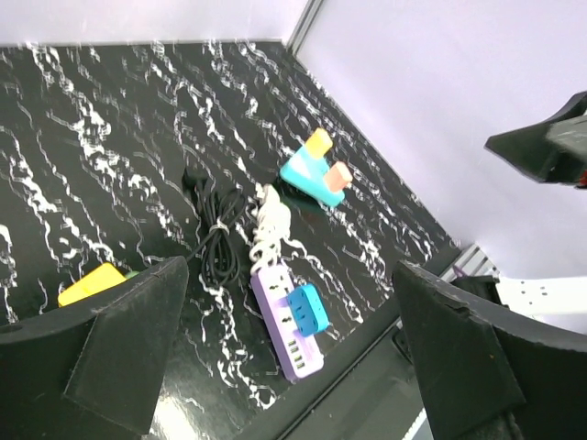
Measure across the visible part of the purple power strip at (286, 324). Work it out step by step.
Physical size ≈ 15.9 cm
Edges: (264, 268), (307, 375)
Apparent size = √((307 − 264)² + (375 − 268)²) = 115 px
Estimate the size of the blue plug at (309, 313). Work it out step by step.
Physical size ≈ 6.5 cm
Edges: (298, 287), (317, 332)
Apparent size = √((317 − 298)² + (332 − 287)²) = 49 px
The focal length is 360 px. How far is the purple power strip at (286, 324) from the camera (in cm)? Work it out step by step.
Distance from the camera = focal length × physical size ÷ apparent size = 360 × 15.9 ÷ 115 = 49.8 cm
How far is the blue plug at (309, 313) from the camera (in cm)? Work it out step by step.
Distance from the camera = focal length × physical size ÷ apparent size = 360 × 6.5 ÷ 49 = 47.8 cm
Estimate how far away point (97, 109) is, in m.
0.596
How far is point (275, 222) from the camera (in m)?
0.571
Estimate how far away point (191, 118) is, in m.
0.680
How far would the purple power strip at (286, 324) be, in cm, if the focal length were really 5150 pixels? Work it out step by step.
Distance from the camera = focal length × physical size ÷ apparent size = 5150 × 15.9 ÷ 115 = 712.0 cm
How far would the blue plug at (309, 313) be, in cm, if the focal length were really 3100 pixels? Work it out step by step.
Distance from the camera = focal length × physical size ÷ apparent size = 3100 × 6.5 ÷ 49 = 411.2 cm
